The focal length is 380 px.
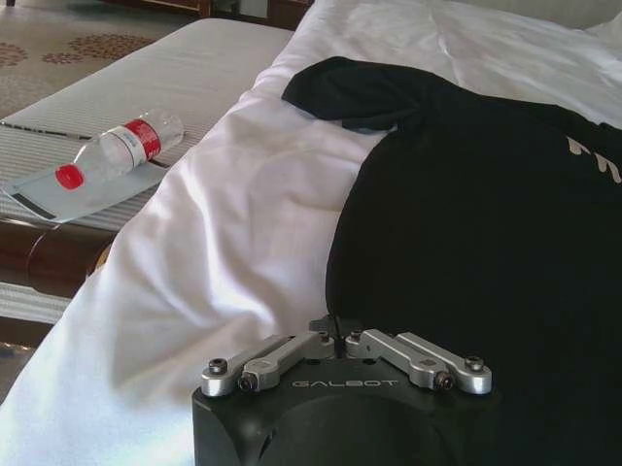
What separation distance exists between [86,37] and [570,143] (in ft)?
9.799

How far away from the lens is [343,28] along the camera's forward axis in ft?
2.806

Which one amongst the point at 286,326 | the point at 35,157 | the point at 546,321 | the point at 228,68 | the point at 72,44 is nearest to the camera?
the point at 286,326

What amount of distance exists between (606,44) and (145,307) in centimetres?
131.1

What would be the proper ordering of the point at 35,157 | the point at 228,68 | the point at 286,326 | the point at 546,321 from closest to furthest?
the point at 286,326
the point at 546,321
the point at 35,157
the point at 228,68

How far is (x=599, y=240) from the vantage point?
1.020ft

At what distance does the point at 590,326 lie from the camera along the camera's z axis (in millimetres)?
251

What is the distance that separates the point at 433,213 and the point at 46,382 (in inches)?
10.85

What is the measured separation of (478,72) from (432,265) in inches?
19.74

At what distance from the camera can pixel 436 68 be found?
2.018ft

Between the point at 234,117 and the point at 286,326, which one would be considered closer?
the point at 286,326

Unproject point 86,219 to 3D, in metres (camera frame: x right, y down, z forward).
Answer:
(-0.286, -0.024, 0.479)

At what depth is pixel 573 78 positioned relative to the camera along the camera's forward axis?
0.711 meters

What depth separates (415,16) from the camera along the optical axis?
981mm

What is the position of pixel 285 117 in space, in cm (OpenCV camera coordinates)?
(-3.0, -13.0, 41.3)

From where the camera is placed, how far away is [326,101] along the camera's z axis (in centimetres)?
40.6

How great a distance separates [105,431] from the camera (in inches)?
6.77

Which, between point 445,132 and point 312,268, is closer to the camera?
point 312,268

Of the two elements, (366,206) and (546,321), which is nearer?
(546,321)

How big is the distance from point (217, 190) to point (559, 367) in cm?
25.9

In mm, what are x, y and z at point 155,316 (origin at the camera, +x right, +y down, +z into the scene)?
(-89, 43, 214)

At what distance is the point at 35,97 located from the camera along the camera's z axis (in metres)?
1.722

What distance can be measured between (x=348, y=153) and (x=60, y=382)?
0.281 metres
